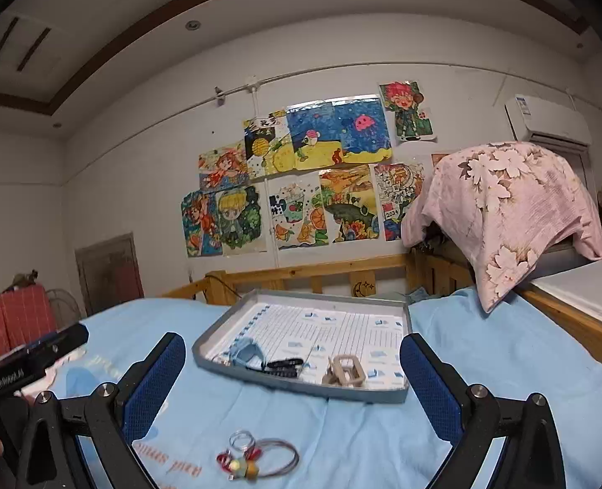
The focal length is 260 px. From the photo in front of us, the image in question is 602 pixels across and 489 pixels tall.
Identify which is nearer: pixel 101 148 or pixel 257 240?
pixel 257 240

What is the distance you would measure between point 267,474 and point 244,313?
382 millimetres

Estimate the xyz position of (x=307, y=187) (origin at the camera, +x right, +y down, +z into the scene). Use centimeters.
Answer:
(3.5, -28.1, 125.1)

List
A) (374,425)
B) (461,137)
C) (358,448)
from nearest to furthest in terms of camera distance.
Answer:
(358,448) → (374,425) → (461,137)

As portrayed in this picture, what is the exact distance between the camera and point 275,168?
127.1 centimetres

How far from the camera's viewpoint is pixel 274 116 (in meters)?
1.250

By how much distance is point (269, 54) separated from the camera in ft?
3.999

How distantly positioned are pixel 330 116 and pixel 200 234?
37.78 inches

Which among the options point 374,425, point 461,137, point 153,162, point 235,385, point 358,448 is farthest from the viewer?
point 153,162

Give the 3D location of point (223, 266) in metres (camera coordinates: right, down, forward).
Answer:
(-0.429, 0.117, 1.368)

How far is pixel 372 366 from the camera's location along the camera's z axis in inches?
13.94

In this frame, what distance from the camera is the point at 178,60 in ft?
4.312

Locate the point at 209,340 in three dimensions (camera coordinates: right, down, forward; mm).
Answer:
(-169, 176, 427)

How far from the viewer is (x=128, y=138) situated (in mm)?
1443

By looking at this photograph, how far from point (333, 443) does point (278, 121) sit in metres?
1.361

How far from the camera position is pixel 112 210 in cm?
151.5

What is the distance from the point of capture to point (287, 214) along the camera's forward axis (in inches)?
50.46

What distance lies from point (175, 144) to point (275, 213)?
807 mm

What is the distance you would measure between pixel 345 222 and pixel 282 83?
85.2cm

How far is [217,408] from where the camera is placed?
290mm

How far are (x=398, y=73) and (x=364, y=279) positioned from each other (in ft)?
3.743

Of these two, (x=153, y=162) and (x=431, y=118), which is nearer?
(x=431, y=118)

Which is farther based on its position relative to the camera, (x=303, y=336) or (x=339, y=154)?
(x=339, y=154)
